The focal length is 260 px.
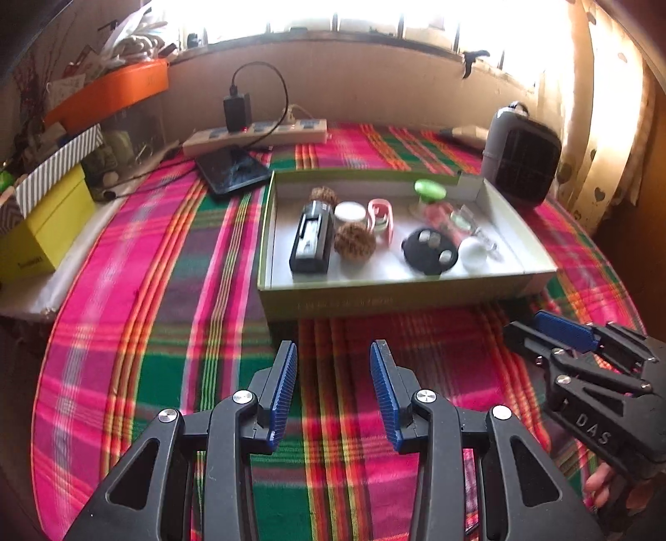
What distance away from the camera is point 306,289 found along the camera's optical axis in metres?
0.14

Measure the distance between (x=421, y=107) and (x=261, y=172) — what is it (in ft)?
1.44

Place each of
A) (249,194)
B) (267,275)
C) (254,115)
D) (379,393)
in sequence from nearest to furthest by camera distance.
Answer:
(379,393), (267,275), (249,194), (254,115)

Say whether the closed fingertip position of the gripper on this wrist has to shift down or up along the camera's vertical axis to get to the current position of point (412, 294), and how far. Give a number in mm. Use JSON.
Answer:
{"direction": "up", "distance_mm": 27}

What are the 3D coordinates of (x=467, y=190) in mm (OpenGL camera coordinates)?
(159, 109, -261)

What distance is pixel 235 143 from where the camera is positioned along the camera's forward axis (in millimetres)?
356

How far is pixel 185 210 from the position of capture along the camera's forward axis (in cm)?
24.7

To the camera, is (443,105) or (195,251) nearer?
(195,251)

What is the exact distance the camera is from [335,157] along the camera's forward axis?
332 millimetres

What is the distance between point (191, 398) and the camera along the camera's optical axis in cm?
12.7

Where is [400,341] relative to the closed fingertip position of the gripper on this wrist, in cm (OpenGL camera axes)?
(4.3, -0.3, -2.7)

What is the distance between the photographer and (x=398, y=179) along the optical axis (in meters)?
0.25

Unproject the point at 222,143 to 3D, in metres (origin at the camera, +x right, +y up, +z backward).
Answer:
(-0.184, 0.230, -0.352)

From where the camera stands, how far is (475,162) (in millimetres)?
386

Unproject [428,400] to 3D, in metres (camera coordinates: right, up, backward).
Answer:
(0.032, -0.039, -0.075)

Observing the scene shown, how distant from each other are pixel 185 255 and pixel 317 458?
19.3 cm

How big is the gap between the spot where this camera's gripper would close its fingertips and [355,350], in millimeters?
28

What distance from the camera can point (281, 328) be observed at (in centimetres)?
16.1

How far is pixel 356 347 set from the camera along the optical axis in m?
0.15

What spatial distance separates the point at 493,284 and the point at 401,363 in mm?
87

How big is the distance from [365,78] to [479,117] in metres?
0.30

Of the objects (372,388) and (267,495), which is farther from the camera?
(372,388)

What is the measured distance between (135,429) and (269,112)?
0.58 meters

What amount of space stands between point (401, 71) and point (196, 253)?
1.789 feet

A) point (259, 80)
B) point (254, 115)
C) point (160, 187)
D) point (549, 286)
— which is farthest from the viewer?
point (254, 115)

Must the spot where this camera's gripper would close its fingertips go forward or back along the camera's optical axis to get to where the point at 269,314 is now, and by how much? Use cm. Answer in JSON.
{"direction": "forward", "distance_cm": 2.5}
